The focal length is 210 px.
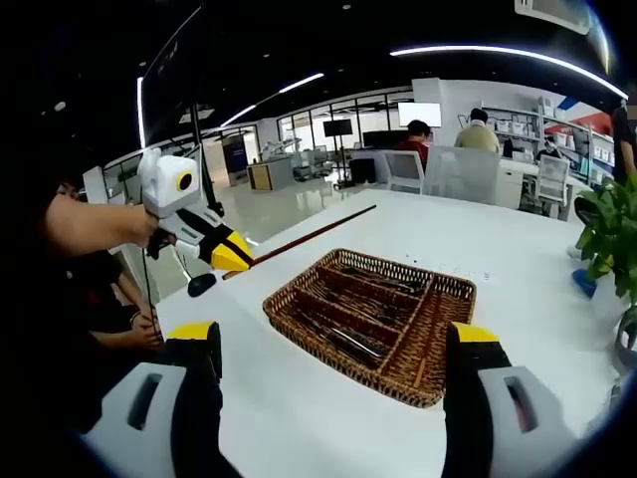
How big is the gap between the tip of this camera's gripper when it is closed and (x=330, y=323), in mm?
271

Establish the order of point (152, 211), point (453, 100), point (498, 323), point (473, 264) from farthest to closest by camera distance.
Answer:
1. point (453, 100)
2. point (473, 264)
3. point (498, 323)
4. point (152, 211)

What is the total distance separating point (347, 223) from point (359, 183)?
4084 mm

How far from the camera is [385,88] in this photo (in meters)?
4.685

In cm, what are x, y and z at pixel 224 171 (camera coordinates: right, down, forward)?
(-343.0, -198.2, 599.4)

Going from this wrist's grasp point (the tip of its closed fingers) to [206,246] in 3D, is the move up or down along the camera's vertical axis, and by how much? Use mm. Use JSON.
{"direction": "up", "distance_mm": 39}

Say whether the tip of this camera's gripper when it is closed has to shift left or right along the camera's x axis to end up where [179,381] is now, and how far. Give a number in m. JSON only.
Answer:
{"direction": "left", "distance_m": 0.066}

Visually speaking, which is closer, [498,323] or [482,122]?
[498,323]

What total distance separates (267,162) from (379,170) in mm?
2725

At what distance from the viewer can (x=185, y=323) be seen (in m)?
0.389

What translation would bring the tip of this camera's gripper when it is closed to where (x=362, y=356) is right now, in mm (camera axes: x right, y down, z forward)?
(42, 147, 171)

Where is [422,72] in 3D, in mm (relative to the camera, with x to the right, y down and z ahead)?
(2192, -3818, 3535)

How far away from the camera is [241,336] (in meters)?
0.361

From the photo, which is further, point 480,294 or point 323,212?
point 323,212

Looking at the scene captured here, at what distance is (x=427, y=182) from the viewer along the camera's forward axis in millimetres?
1116

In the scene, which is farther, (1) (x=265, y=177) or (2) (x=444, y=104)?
(1) (x=265, y=177)

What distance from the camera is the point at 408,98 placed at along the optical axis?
4458 mm

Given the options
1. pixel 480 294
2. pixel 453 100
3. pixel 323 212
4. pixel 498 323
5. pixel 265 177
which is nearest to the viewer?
pixel 498 323

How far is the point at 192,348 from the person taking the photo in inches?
2.63

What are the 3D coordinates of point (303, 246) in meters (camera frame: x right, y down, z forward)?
(-0.088, 0.044, 0.676)

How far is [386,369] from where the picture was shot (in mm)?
254

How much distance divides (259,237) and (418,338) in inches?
107.18

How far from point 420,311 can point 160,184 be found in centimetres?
44.4

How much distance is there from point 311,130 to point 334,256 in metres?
6.133

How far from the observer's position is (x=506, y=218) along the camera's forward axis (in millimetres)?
643

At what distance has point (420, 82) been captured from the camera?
3.827 metres

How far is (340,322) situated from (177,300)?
0.476 meters
